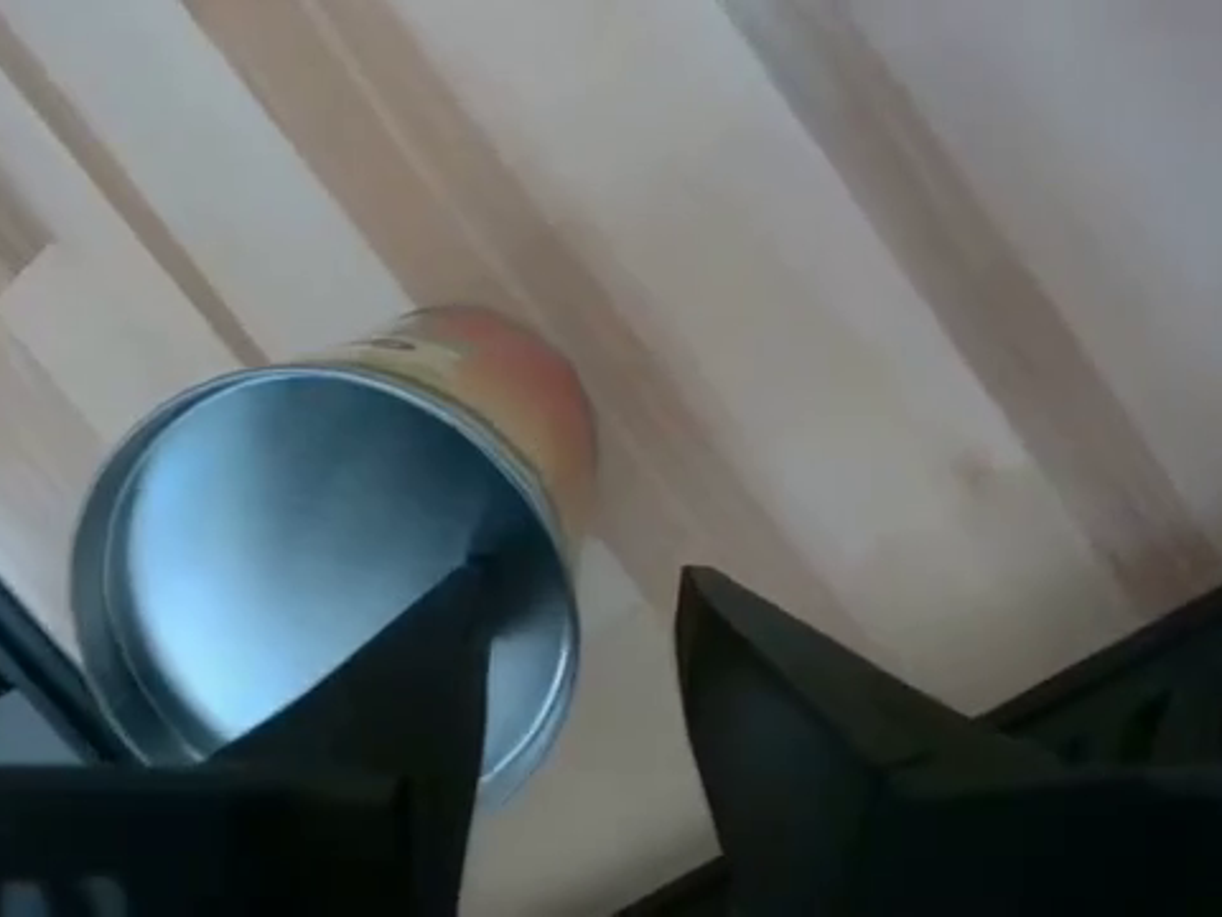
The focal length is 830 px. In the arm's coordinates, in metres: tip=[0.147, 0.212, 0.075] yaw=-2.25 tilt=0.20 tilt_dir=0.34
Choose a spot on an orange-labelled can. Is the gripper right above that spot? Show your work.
Orange-labelled can: pixel (329, 599)
Going straight down, the gripper lands at: (582, 607)
Gap right in the image ≈ -0.029 m
Gap up in the image ≈ 0.005 m
Image right, in the arm's axes = (cos(yaw), sin(yaw)) = (cos(-2.25), sin(-2.25)) = (-0.628, -0.778)
Image up, in the arm's axes = (-sin(yaw), cos(yaw)) = (0.778, -0.628)
Move = gap right · image right + gap up · image up = -0.029 · (-0.628, -0.778) + 0.005 · (0.778, -0.628) = (0.022, 0.019) m
Target = tip + move = (0.147, 0.212) + (0.022, 0.019) = (0.169, 0.231) m
Length of the move = √(0.022² + 0.019²) = 0.029 m
Lined up (within 0.02 m)? 0.029 ≥ 0.02, so no
